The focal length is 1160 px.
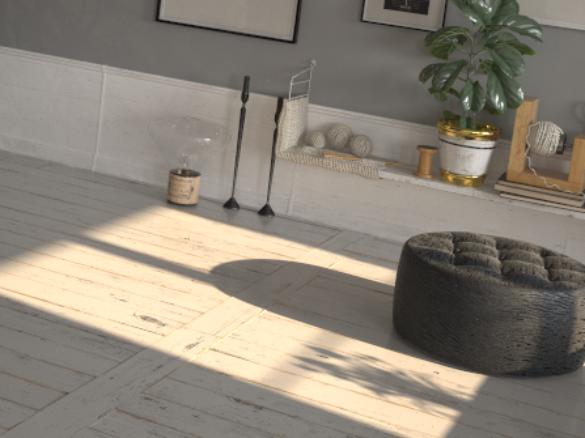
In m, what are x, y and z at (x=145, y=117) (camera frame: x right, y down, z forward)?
(-0.80, -0.55, 6.27)

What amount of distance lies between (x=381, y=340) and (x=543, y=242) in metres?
1.49

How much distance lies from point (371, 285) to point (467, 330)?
0.93 meters

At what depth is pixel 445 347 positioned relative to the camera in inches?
168

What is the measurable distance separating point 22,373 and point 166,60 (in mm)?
2821

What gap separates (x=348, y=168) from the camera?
5.56 metres

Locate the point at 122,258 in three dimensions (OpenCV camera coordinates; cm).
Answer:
(-72, 17, 496)

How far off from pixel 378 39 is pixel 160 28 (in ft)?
4.01

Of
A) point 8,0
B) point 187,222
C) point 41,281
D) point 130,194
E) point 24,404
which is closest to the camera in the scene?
point 24,404

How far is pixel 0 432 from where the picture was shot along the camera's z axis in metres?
3.27

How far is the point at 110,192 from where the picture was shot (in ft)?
19.7

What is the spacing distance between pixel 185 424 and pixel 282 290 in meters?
1.39

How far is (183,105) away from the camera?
243 inches

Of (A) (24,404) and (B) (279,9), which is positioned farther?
(B) (279,9)

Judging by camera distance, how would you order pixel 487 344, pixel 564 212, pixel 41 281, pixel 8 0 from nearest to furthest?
pixel 487 344, pixel 41 281, pixel 564 212, pixel 8 0

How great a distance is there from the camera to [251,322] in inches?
174

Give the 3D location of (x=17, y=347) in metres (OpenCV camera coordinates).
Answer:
(-0.91, 0.42, 3.86)

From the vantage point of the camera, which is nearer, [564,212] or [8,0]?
[564,212]

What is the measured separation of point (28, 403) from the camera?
3.48 meters

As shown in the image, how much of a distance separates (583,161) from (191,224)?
5.99 feet

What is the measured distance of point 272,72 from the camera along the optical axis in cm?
594

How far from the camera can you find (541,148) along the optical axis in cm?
525

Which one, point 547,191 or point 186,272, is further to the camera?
point 547,191
